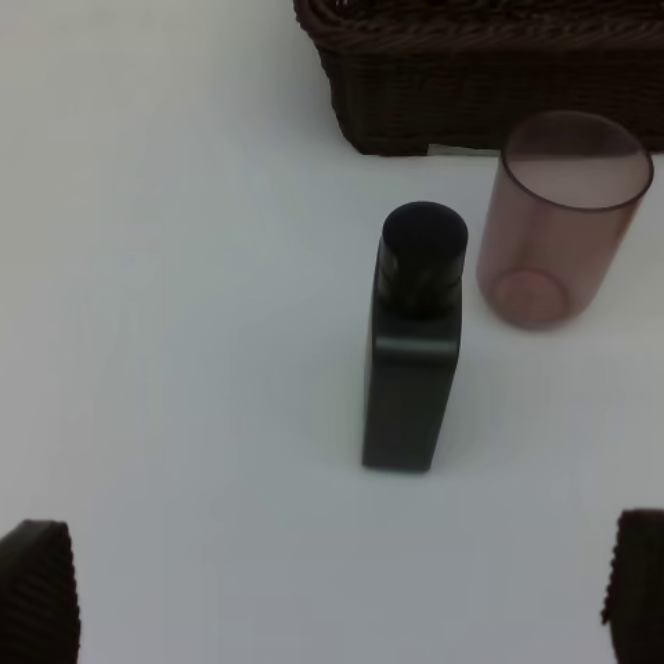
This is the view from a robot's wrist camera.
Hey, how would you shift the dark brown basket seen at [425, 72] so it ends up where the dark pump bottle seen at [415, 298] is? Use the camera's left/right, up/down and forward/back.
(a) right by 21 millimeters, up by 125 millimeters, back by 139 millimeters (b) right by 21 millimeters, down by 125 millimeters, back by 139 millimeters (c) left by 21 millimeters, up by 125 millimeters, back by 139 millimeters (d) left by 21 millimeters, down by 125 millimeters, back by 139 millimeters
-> d
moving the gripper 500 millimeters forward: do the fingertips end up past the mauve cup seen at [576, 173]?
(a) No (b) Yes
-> b
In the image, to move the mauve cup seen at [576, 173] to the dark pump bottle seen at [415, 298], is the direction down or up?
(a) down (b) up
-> a
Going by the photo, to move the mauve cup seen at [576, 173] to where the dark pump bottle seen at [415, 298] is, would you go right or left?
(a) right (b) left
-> b
